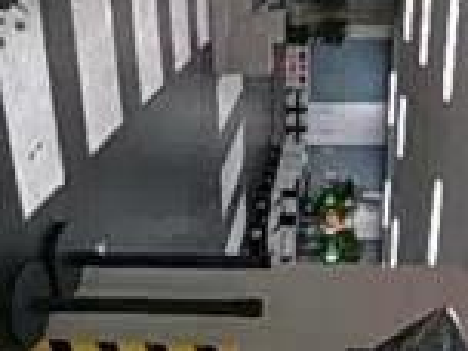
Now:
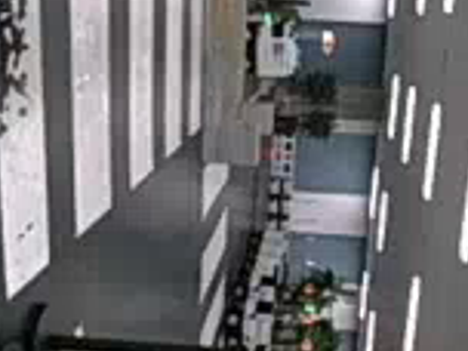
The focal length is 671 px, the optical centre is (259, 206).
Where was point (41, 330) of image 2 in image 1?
[61, 250]
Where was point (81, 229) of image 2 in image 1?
[94, 146]
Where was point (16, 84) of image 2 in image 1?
out of view
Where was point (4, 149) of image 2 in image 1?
[4, 64]
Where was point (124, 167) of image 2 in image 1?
[133, 81]
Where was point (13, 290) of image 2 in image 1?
[29, 210]
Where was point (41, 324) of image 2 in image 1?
[60, 244]
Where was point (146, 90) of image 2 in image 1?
[149, 0]
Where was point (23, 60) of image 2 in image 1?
out of view
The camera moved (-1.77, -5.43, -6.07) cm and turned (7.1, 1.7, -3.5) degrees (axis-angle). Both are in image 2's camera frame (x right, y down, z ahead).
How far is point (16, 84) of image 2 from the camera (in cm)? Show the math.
In image 1: out of view, so can't triangulate
Depth by eye ≈ 244.0 cm
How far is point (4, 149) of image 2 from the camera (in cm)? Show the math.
In image 1: (4, 64)
Lens distortion: small
Without the rotation = (4, 64) rotated by (-7.1, -1.7, 3.5) degrees = (-7, 132)
Parallax in y = 132 - 149 = -17 px
Pixels from centre = 132 - 206 = -74 px
Depth = (focal length * move down - pixels from centre * move ahead) / parallax = (671 * (-5.43) - (-74) * (-6.07)) / (-17) = (-3643.53 - 449.18) / (-17) = -4092.71 / (-17) = 240.7 cm
